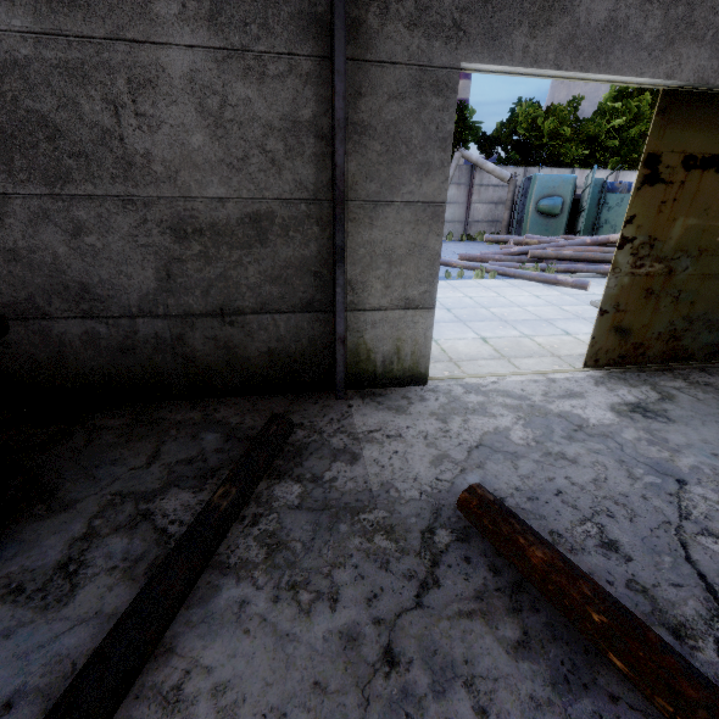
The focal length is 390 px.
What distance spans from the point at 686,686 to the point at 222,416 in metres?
4.63

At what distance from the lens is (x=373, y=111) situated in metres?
4.21

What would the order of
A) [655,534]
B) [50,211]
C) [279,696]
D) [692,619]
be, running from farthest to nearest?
[50,211] → [655,534] → [692,619] → [279,696]

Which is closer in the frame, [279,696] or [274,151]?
[279,696]

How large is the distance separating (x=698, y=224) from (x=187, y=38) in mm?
6926

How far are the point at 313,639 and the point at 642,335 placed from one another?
655 cm

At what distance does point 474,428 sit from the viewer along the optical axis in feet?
15.7

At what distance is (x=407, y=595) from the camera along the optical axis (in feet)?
9.28

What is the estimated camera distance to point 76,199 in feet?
13.6

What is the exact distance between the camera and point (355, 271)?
193 inches

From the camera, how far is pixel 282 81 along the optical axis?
398 centimetres

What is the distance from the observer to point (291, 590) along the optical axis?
2858 mm

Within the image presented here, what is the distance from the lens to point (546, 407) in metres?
5.25

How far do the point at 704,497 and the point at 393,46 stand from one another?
5.49m

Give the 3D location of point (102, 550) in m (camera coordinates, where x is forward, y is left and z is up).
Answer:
(3.15, 2.04, -1.52)

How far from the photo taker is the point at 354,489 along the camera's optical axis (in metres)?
3.80

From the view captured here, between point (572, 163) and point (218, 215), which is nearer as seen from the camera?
point (218, 215)

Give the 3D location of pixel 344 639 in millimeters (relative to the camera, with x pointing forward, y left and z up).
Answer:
(2555, 97, -1836)

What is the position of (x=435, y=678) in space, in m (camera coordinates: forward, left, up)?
(2.36, -0.47, -1.94)

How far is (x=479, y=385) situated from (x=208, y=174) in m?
4.44

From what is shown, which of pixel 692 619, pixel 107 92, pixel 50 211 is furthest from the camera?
pixel 50 211

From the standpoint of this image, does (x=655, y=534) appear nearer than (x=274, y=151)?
Yes

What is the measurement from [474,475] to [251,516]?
2.21 meters
